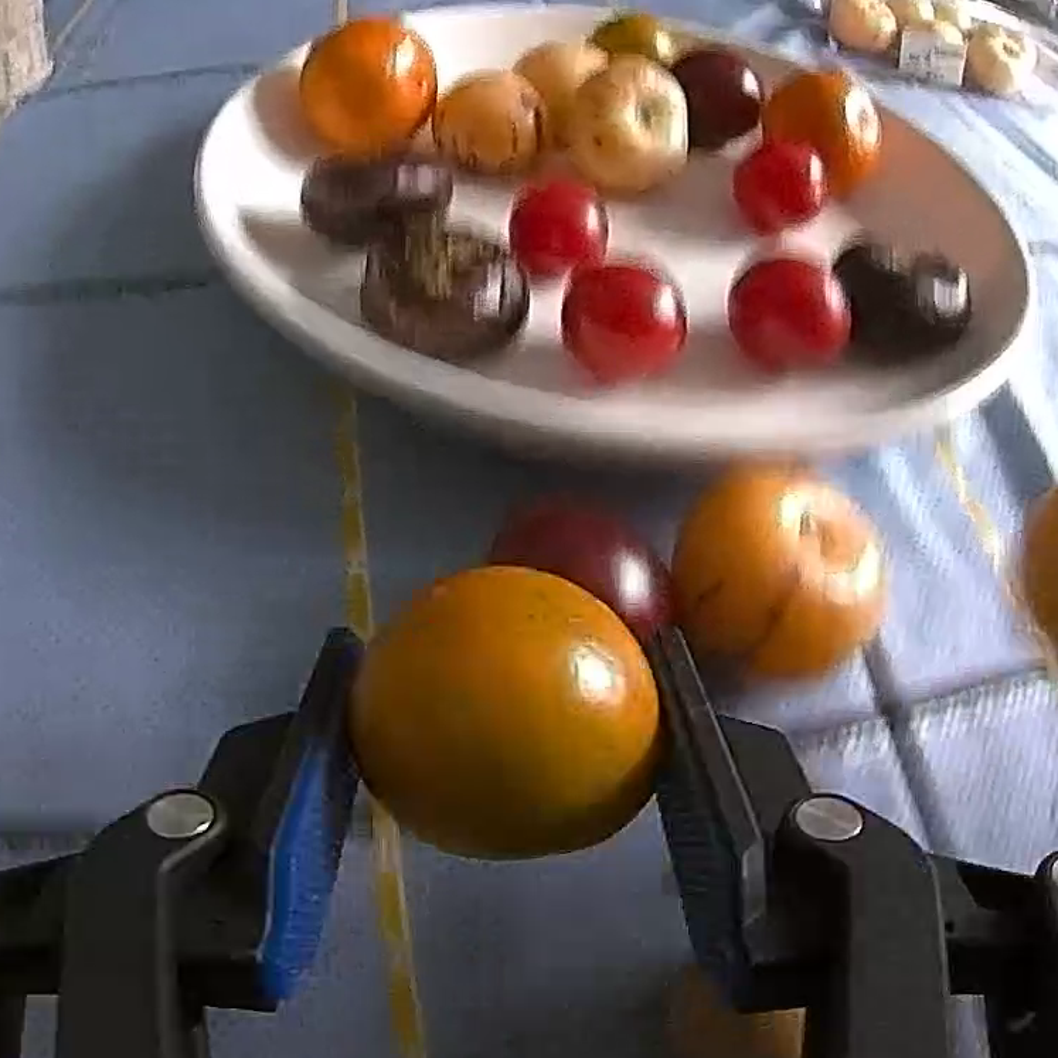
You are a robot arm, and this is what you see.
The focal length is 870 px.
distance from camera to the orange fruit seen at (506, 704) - 0.090 m.
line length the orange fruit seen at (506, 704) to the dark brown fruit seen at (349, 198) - 0.164 m.
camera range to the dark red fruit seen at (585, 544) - 0.147 m.
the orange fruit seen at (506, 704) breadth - 0.036 m.
